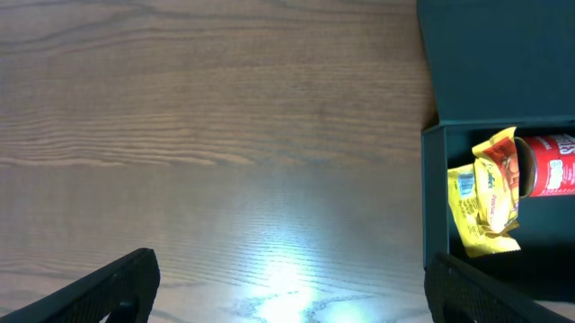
<question>What is the length of the yellow packet @ (494, 152) at its widest or tallest, whichever is longer? In cm, please.</question>
<answer>10.8</answer>
